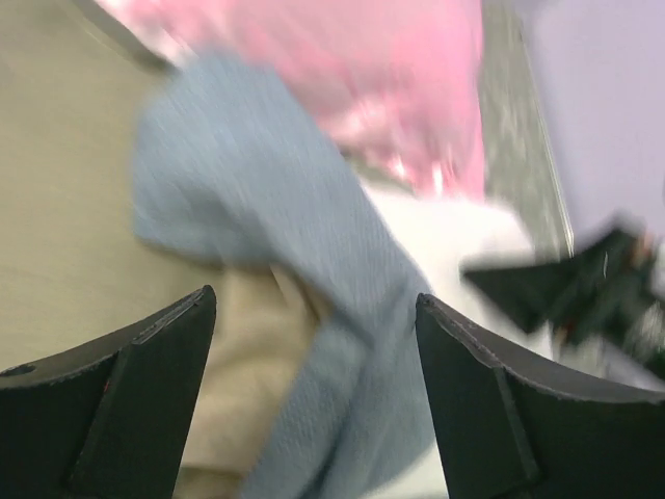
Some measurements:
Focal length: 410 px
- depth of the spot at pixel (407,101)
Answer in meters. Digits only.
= 0.496
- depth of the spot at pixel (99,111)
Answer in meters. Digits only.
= 0.333
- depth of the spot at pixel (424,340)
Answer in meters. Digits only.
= 0.138
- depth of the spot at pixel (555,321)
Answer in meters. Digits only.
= 0.279
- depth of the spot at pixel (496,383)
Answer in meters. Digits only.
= 0.078
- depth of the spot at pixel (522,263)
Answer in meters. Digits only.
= 0.303
